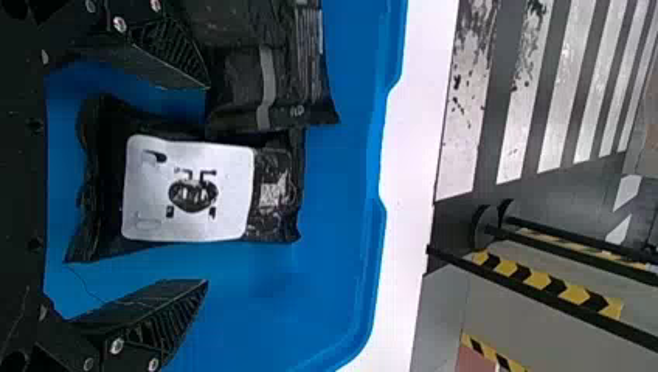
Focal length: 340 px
What distance separates pixel (370, 14) from the camera? In cm, please.
Answer:
Looks like 20.8 cm.
Give a pixel on a white-labelled packet, and its distance along the optical axis in cm. Answer 'missing' if you can't see it.
Answer:
(187, 192), 18.1 cm
